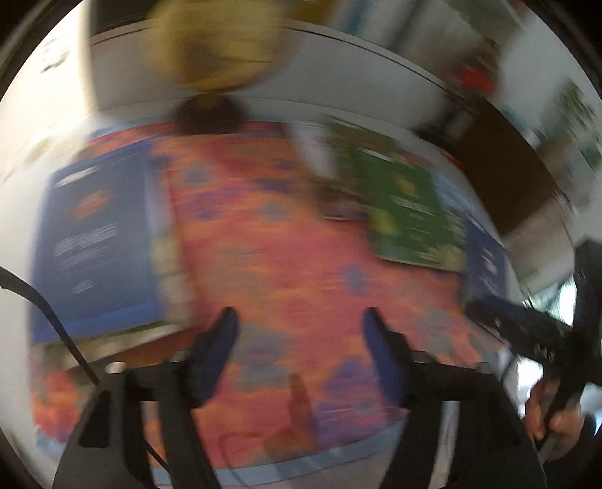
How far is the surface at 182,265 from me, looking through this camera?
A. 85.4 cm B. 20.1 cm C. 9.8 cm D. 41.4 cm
B
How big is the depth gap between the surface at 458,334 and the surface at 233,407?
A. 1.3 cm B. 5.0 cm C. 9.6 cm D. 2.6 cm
C
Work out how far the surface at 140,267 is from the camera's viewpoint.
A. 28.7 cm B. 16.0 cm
B
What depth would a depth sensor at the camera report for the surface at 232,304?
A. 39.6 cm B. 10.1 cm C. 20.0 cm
C
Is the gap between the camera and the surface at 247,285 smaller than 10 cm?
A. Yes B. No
B
